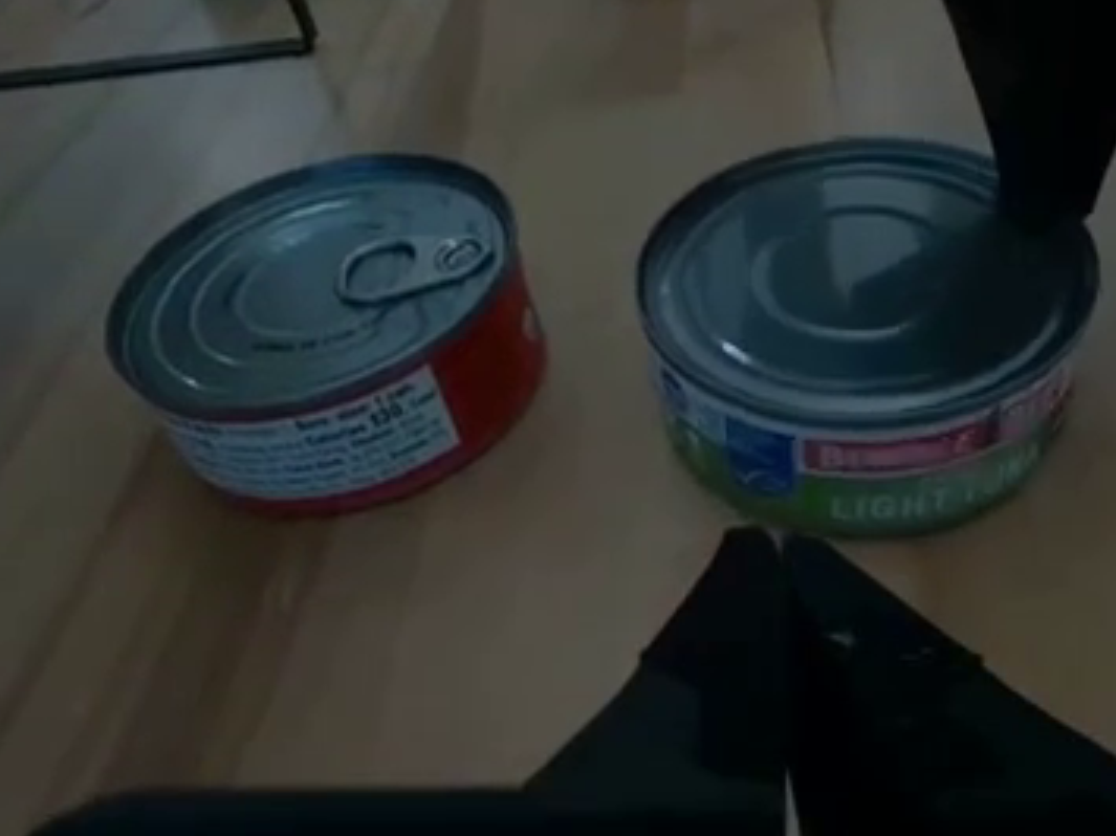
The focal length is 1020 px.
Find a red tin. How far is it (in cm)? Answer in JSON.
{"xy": [337, 337], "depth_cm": 19.9}
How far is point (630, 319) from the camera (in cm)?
23.8
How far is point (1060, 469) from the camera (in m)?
0.192
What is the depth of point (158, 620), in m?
0.189
